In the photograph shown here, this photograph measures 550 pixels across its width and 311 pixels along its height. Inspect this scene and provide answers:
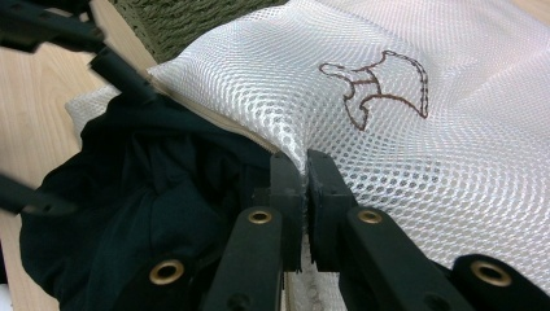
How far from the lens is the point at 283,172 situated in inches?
3.66

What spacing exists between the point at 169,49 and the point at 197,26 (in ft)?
0.114

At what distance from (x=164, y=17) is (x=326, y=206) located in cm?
23.6

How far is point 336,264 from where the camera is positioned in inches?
3.23

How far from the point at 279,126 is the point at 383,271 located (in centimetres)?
7.3

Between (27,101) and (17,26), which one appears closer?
(17,26)

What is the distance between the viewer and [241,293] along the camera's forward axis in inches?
2.01

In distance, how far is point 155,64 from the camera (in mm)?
298

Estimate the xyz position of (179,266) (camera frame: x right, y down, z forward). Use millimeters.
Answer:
(-21, 24, 61)

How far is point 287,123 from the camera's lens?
118mm

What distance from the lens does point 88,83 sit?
0.289 metres

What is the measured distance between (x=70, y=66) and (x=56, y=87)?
3.0 centimetres

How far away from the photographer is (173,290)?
5.5 centimetres

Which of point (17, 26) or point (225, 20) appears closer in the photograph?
point (17, 26)

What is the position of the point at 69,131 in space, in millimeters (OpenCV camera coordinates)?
(-190, -23, 260)

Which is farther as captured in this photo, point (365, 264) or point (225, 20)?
point (225, 20)

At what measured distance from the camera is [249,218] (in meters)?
0.074
